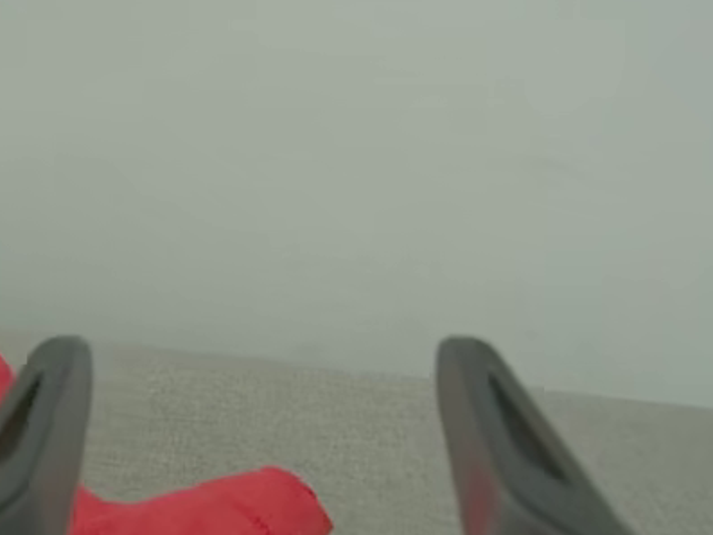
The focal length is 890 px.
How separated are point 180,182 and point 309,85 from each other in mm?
113

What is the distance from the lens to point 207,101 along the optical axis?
1.934 feet

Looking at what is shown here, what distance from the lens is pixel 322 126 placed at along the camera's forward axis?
23.48 inches

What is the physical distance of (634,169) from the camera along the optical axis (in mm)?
607

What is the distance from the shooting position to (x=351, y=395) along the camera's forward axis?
1.412ft

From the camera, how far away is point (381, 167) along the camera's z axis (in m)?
0.607

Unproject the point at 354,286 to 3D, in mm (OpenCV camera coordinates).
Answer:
(-3, 14, 639)

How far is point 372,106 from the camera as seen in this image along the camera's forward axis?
0.591 m

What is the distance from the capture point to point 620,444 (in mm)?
421

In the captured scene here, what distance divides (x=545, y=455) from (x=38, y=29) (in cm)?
56.2

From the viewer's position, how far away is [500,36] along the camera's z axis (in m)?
0.575

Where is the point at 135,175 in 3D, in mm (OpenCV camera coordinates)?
(-156, -66, 608)

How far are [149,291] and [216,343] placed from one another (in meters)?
0.064

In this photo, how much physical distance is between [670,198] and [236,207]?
29.3 centimetres

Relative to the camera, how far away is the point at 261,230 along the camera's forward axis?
2.043 feet

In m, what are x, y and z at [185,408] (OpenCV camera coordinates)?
(-0.078, 0.064, 0.393)
